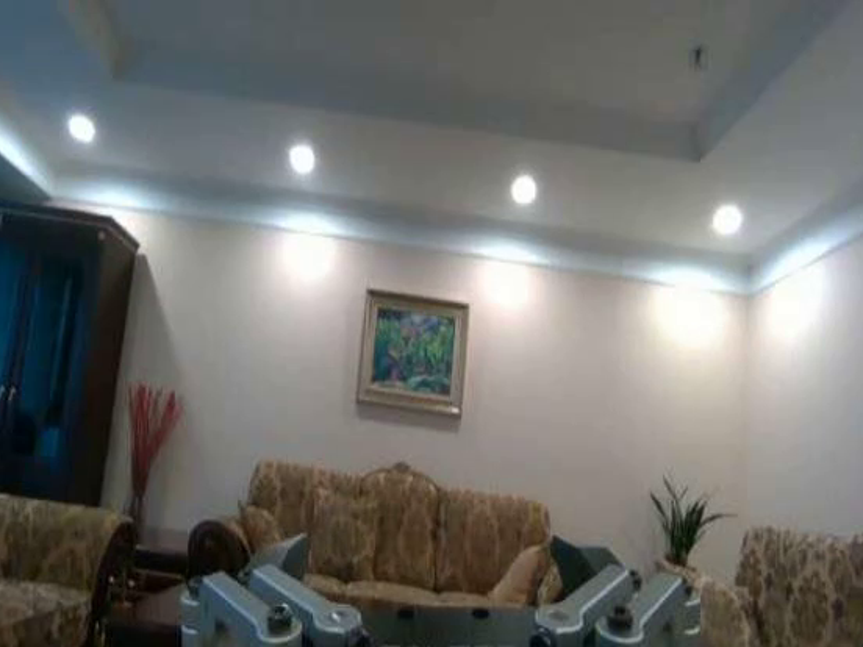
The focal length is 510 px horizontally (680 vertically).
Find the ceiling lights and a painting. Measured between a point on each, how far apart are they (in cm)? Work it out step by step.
Ceiling lights: pixel (526, 189), depth ≈ 349.9 cm
Painting: pixel (413, 350), depth ≈ 382.6 cm
Gap across the image ≈ 112.3 cm
Depth gap = 382.6 - 349.9 = 32.7 cm
Distance = √(gap across the image² + depth gap²) = √(112.3² + 32.7²) = 117.0 cm
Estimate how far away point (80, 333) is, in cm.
341.8
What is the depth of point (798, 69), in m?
2.386
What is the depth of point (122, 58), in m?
2.979
